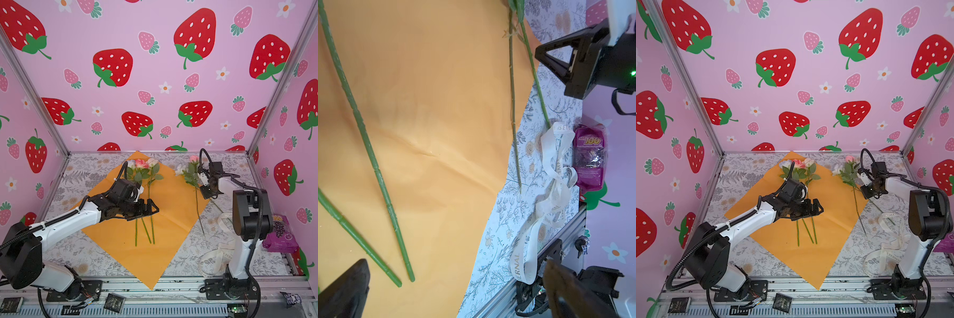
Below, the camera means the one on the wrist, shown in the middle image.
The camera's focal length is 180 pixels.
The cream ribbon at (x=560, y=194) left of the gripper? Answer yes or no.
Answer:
No
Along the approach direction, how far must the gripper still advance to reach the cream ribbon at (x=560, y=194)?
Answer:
28.2 centimeters in the pointing direction.
